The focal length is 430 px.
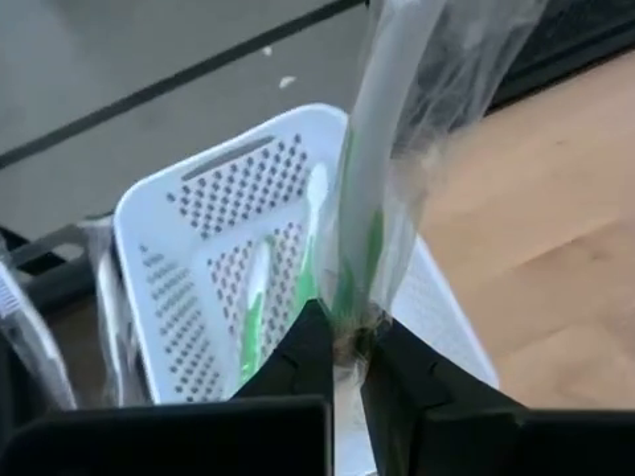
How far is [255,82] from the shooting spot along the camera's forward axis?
4.967 feet

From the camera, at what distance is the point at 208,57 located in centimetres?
159.9

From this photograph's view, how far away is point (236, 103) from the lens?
1.489m

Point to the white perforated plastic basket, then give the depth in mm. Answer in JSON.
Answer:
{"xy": [236, 226], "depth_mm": 315}

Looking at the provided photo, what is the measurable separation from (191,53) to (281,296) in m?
1.594

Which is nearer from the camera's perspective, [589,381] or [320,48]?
[589,381]

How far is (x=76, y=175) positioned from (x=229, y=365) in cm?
146.9

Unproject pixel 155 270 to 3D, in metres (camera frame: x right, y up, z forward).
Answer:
(-0.099, -0.020, 0.257)

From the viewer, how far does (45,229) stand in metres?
1.410

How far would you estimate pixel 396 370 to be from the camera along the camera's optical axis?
70 millimetres

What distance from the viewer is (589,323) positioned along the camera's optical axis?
263 mm

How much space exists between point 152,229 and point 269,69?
4.572 ft

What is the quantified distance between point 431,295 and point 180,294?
0.159 m

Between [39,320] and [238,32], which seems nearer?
[39,320]

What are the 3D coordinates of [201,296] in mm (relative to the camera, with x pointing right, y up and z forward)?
(-83, -42, 303)

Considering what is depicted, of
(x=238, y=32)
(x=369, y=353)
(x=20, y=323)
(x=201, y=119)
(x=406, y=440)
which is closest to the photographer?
(x=406, y=440)

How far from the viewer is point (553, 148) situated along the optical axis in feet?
1.019

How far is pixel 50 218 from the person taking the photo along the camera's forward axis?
4.670ft
